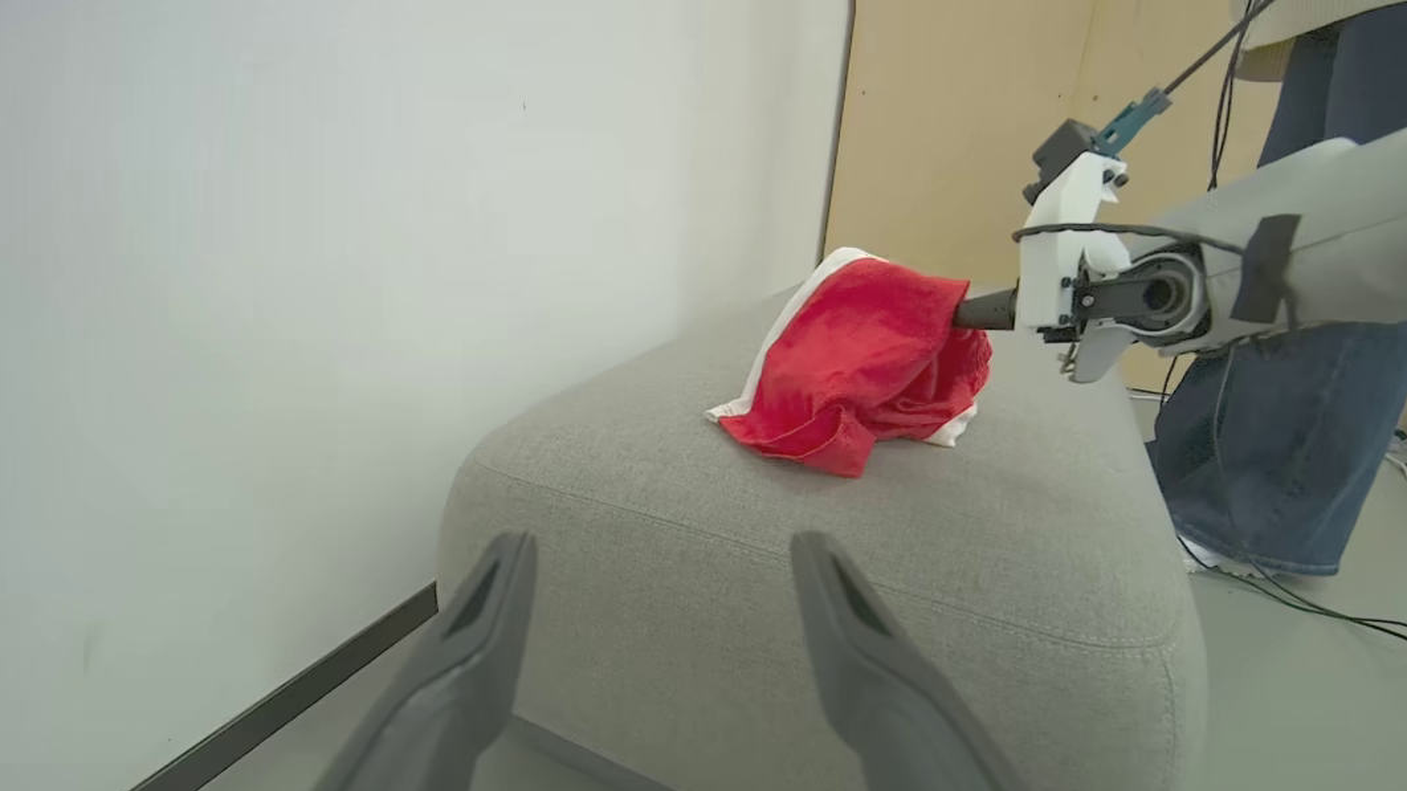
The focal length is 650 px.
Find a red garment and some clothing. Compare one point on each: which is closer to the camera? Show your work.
Red garment: pixel (873, 375), depth ≈ 40.7 cm
Clothing: pixel (1292, 439), depth ≈ 81.4 cm
Depths: 40.7 < 81.4
Answer: red garment
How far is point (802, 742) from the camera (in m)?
0.401
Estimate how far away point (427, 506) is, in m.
0.791
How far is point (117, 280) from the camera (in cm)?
45.5
